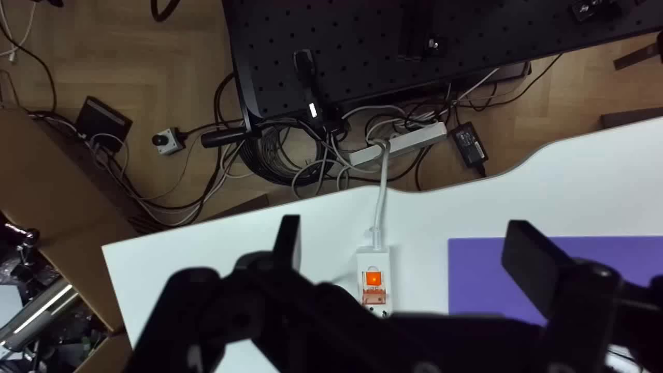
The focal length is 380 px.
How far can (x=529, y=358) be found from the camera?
75mm

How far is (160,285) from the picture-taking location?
2.122 ft

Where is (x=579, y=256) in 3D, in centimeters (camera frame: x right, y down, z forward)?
(34.8, 9.6, 53.8)

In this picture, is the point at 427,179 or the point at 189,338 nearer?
the point at 189,338

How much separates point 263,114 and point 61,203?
873 millimetres

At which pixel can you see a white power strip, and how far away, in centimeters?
(373, 257), 55.0 centimeters

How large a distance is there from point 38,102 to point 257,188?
0.901m

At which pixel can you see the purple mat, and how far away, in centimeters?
(476, 276), 56.5 centimeters

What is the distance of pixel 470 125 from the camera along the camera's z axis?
118.1cm

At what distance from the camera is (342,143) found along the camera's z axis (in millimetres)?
1286

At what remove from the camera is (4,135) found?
1.076 meters

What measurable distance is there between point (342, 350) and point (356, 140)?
1214 millimetres

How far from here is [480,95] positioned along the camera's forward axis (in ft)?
3.954

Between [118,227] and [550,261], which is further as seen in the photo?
[118,227]

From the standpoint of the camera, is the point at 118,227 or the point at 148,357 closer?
the point at 148,357

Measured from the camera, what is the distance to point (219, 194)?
139.0cm

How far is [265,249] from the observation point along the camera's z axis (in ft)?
1.997

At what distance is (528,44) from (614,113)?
0.934m

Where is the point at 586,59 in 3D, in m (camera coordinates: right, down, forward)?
(0.766, -0.392, 1.153)
